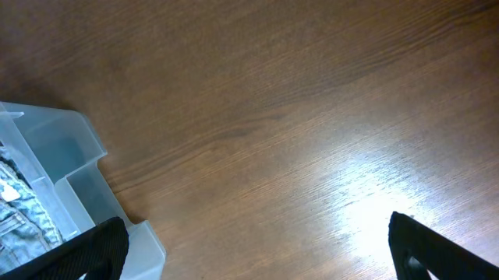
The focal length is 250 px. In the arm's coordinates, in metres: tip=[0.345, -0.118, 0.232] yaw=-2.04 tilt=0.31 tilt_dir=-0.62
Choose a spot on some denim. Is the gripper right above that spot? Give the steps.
Denim: at (30, 234)
Going straight down, the gripper lands at: (239, 144)
Offset right in the image ≈ -0.200 m
Offset up in the image ≈ -0.074 m
Image right, in the arm's axes = (cos(yaw), sin(yaw)) = (cos(-2.04), sin(-2.04)) = (-0.452, -0.892)
Image up, in the arm's axes = (-sin(yaw), cos(yaw)) = (0.892, -0.452)
Move = offset right · image right + offset up · image up = -0.200 · (-0.452, -0.892) + (-0.074) · (0.892, -0.452) = (0.024, 0.212) m
Target = tip + move = (0.345, -0.118) + (0.024, 0.212) = (0.369, 0.094) m
Length of the move = √(0.024² + 0.212²) = 0.213 m
Lined up (within 0.02 m)? 0.213 ≥ 0.02, so no
